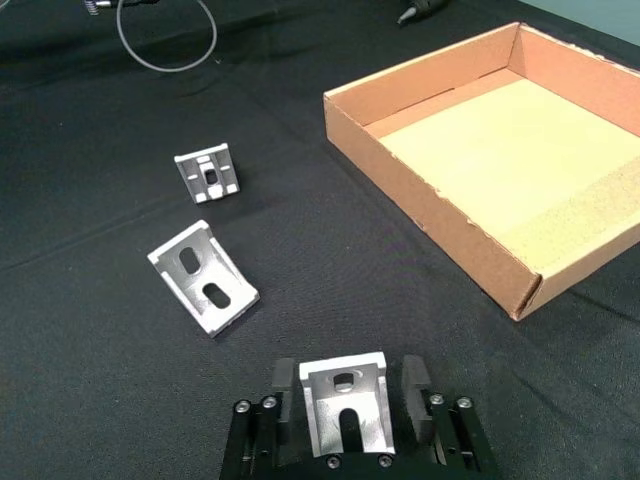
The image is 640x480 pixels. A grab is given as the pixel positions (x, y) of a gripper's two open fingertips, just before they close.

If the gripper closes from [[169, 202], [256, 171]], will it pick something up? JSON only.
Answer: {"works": true}

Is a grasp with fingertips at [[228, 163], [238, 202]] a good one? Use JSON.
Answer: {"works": true}

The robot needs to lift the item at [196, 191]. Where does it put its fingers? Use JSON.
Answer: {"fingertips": [[179, 197], [247, 175]]}

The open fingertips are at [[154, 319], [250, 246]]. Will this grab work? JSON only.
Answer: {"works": true}

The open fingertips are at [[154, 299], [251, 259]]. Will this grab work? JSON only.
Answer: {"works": true}

